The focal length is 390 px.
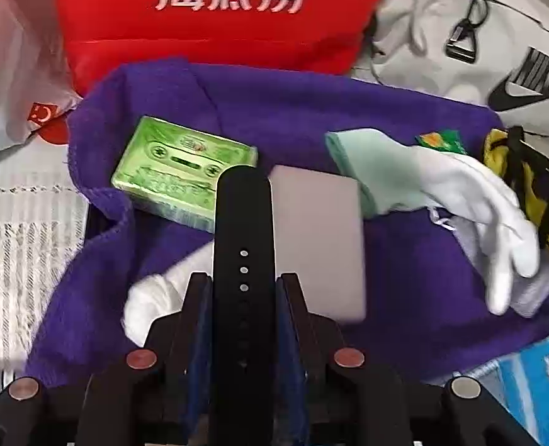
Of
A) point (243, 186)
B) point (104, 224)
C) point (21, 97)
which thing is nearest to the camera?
point (243, 186)

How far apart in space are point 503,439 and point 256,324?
0.259ft

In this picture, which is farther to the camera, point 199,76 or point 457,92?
point 457,92

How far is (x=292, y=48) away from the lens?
10.35 inches

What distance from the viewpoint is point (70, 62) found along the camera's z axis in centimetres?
23.1

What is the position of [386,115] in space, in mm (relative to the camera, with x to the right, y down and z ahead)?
(92, -86, 298)

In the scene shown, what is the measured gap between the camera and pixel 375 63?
0.340 metres

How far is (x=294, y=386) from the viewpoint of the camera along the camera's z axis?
8.2 cm

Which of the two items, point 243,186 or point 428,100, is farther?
point 428,100

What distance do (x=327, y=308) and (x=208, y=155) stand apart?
11.0 cm

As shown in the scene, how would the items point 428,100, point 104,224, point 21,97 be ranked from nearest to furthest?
point 104,224
point 21,97
point 428,100

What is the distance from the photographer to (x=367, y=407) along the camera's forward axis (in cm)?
6.8

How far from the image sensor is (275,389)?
0.112 meters

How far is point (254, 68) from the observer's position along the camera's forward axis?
25.8cm

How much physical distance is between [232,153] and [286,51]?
0.098 metres

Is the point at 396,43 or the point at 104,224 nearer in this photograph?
the point at 104,224

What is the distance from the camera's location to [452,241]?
26.6 cm

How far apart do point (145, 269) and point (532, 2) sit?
40.5cm

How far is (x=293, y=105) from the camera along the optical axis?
0.906 feet

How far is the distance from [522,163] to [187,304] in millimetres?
236

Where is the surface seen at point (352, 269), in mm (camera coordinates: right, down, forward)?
(40, 24, 197)

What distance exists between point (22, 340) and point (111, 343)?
0.213 ft

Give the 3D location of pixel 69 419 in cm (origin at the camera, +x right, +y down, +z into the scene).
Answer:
(-4.1, 4.2, 6.5)
